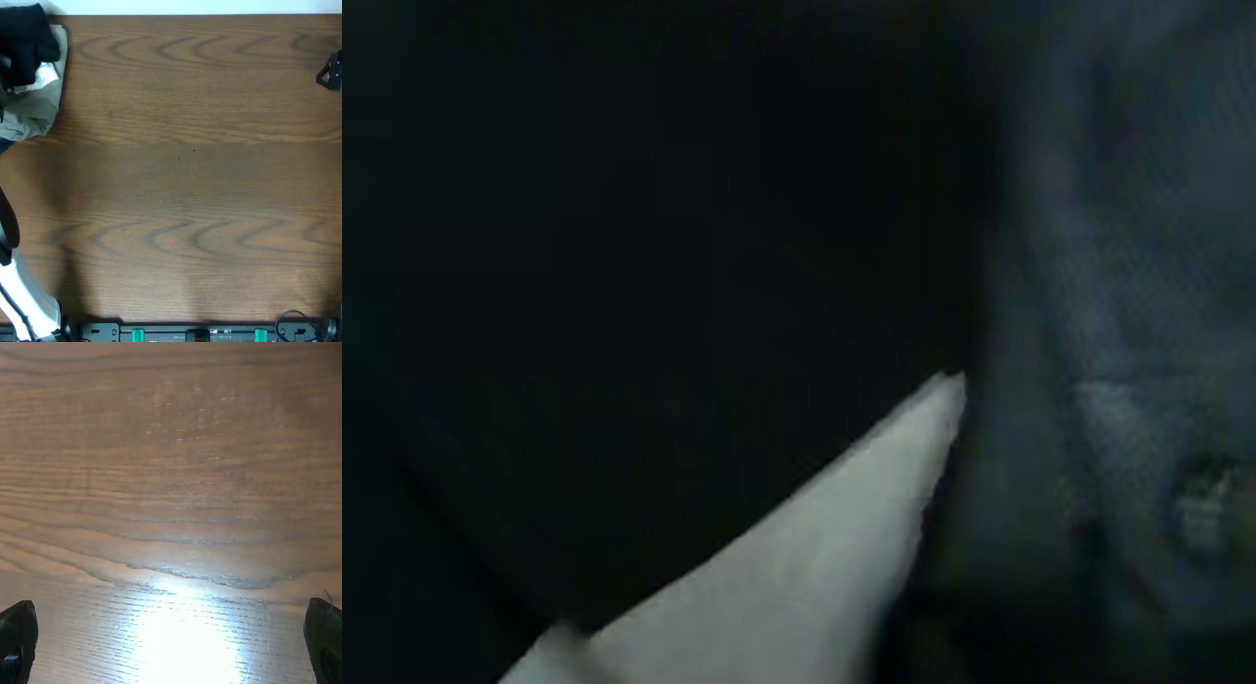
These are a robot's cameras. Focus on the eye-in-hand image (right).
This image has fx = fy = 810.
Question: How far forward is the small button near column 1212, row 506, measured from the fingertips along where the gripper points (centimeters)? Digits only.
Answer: 1.9

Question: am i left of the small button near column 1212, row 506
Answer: yes

